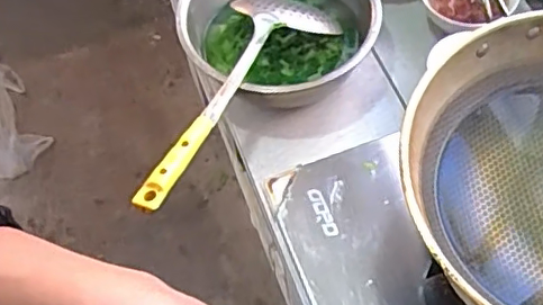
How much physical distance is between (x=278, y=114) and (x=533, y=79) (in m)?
0.339

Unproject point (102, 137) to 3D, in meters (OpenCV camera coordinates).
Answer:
(-0.429, -0.038, 1.702)

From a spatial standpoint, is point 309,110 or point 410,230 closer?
point 410,230

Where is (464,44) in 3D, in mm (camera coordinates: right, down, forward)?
(180, -101, 568)

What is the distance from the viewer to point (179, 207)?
1609mm

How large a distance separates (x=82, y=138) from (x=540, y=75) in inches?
53.64

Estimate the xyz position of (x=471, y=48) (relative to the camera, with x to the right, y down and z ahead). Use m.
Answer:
(0.189, -0.098, 0.576)

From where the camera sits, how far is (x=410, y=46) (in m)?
0.877

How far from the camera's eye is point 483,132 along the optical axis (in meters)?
0.588

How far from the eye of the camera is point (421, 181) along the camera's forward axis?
1.818 ft

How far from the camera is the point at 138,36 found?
6.237ft

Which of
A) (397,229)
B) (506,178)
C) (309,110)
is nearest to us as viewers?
(506,178)

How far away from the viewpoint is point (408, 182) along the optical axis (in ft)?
1.630

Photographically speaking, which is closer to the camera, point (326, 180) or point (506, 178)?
point (506, 178)

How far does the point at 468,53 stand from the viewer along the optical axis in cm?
57.9

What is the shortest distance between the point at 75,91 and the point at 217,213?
52.3 centimetres

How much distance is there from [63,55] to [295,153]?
1.292 meters

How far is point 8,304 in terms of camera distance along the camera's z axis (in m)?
0.364

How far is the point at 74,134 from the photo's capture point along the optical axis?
173.6 cm

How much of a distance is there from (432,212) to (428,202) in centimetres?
1.0

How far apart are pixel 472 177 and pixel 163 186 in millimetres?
302

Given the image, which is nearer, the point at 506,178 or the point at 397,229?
the point at 506,178

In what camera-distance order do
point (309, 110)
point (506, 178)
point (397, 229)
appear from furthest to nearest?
point (309, 110), point (397, 229), point (506, 178)
